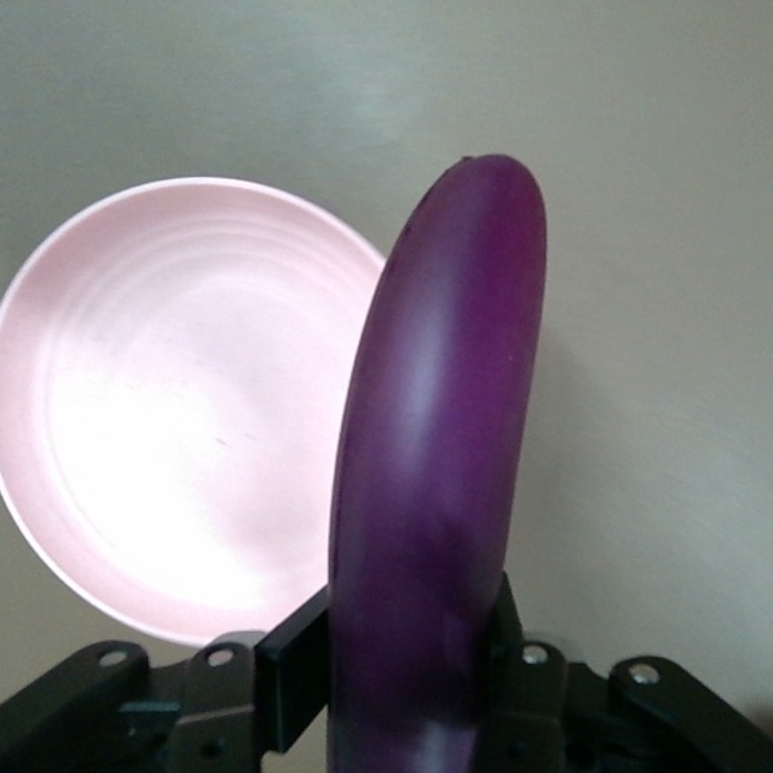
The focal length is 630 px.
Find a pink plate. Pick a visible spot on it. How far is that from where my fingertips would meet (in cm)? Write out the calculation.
Where the fingertips would meet: at (416, 629), depth: about 16.4 cm
Pink plate: at (145, 419), depth: about 28.3 cm
Ahead = object depth - fingertip depth = 28.3 - 16.4 = 11.9 cm
Right of the fingertips: about -13.1 cm
Down from the fingertips: about -5.0 cm
Total distance = sqrt(ahead^2 + right^2 + down^2) = sqrt(11.9^2 + (-13.1)^2 + (-5.0)^2) = 18.4 cm
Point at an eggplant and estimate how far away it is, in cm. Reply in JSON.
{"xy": [435, 450], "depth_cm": 11.1}
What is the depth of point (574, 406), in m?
0.28
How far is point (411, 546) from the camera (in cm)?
11.2
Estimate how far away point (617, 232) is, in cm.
27.1
